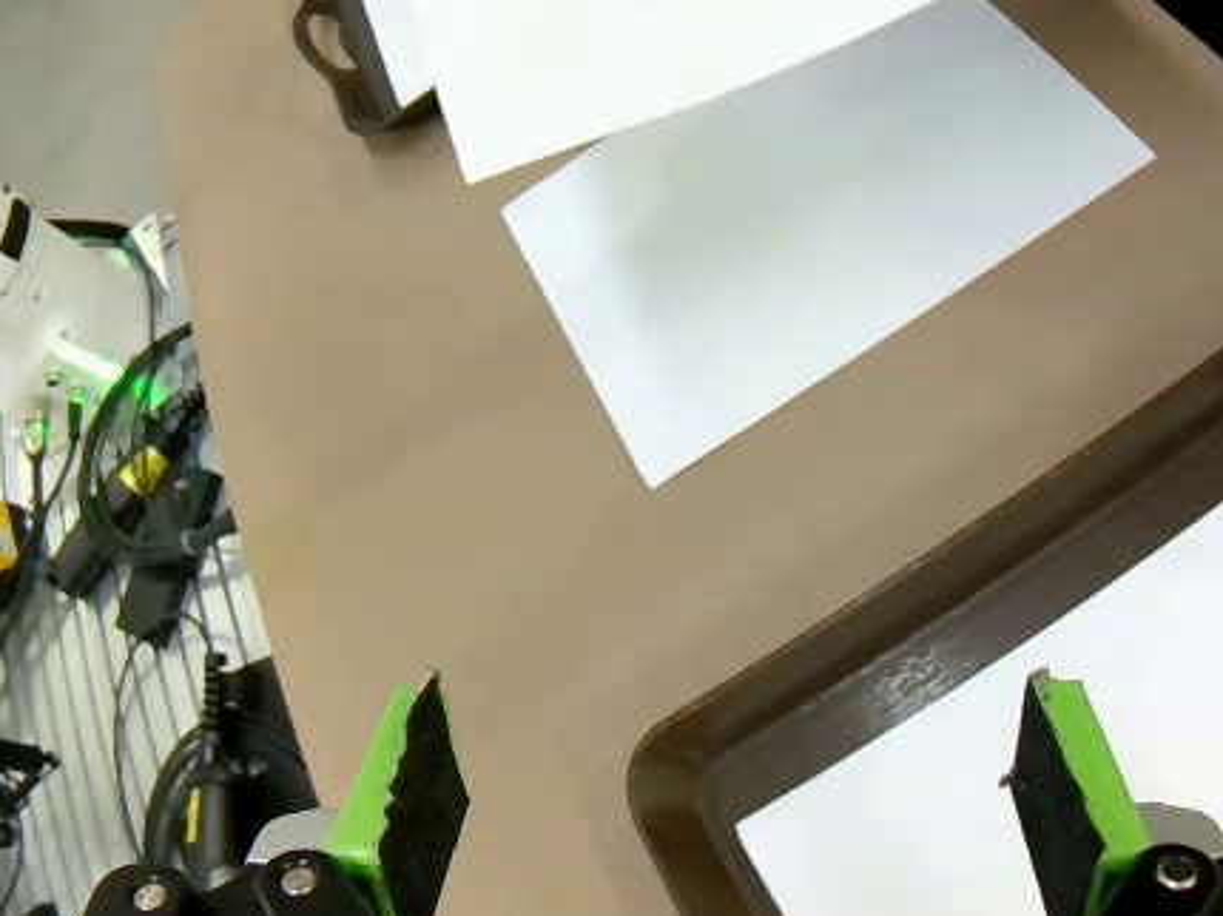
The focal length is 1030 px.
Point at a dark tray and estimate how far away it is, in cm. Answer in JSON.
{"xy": [1127, 493], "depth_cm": 40.5}
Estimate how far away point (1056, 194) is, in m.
0.477
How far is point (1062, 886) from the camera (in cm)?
10.7
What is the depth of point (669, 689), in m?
0.441
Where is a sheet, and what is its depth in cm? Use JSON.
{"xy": [740, 243], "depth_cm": 52.2}
